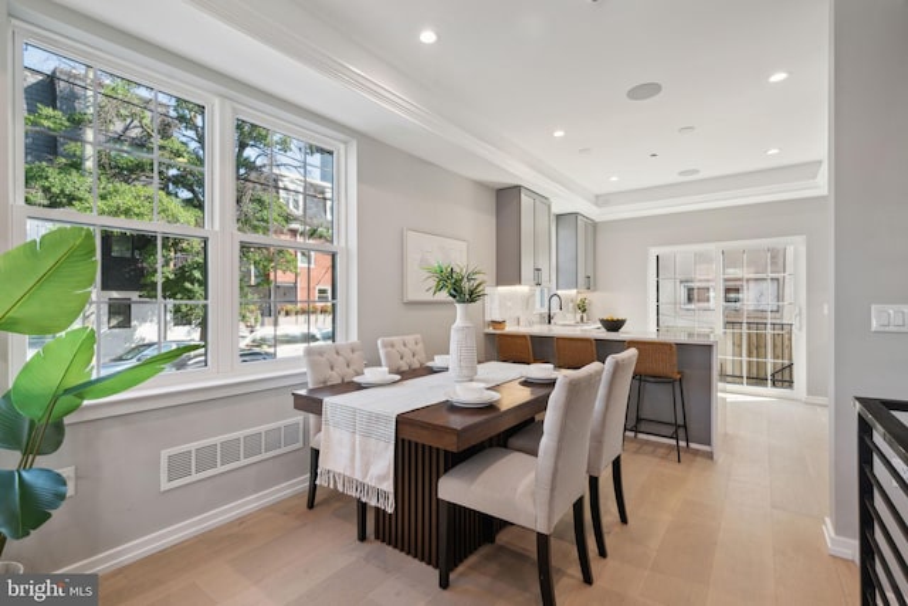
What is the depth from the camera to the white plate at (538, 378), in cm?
263.5
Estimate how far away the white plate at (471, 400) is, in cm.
207.4
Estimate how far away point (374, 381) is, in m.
2.559
